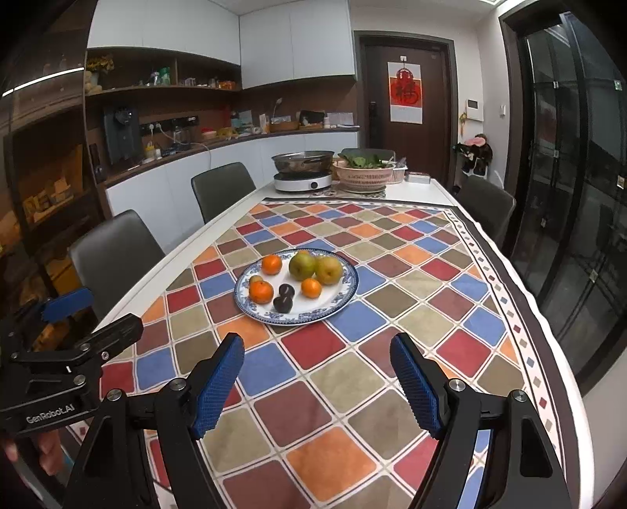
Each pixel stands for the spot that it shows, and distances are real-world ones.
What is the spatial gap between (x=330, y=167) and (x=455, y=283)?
74.0 cm

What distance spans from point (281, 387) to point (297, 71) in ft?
7.160

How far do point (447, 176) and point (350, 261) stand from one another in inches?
86.40

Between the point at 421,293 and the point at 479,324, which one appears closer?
the point at 479,324

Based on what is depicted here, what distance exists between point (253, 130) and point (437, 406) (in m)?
2.424

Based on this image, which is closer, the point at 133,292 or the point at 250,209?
the point at 133,292

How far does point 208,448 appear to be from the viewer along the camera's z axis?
19.0 cm

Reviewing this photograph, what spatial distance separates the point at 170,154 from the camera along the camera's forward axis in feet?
4.025

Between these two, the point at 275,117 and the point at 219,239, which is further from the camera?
the point at 275,117

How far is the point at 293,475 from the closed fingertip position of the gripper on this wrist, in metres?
0.171

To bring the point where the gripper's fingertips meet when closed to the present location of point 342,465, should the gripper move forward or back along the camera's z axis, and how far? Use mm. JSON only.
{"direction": "forward", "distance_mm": 50}

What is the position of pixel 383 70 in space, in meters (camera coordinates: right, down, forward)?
(0.649, -1.956, 1.694)

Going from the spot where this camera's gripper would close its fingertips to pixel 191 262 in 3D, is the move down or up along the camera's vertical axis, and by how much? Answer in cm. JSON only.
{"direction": "up", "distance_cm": 5.5}

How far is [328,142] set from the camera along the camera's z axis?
185.3 cm

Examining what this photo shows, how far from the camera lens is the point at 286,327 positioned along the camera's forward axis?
347mm

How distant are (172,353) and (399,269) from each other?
1.401 ft

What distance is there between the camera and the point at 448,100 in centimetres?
166.9

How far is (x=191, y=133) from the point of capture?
1.462 meters

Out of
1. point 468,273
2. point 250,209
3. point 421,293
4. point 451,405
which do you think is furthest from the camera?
point 250,209

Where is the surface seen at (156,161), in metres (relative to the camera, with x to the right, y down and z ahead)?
(-0.811, -0.553, 0.936)

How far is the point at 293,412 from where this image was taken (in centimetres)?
23.6

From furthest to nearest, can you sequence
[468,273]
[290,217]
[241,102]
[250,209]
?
1. [241,102]
2. [250,209]
3. [290,217]
4. [468,273]

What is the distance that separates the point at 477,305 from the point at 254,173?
1.924 metres

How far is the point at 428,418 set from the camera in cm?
6.6

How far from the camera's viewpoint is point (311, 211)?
74.8 cm

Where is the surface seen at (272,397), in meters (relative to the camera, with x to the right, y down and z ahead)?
(-0.052, 0.149, 0.251)

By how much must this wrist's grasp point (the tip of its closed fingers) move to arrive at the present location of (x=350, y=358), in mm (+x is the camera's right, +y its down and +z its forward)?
(42, 77, 165)
